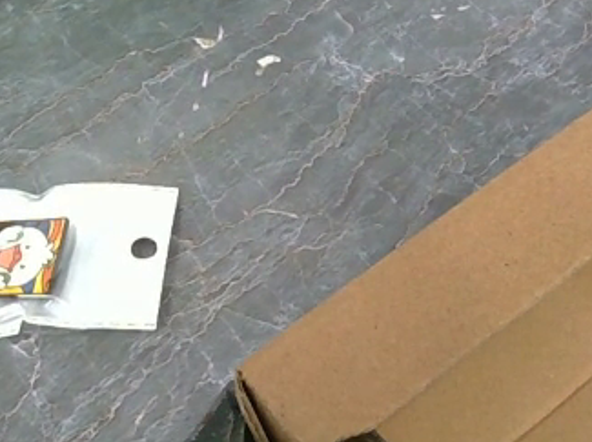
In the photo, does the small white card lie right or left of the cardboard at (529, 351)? Left
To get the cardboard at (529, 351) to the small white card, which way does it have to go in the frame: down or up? Up
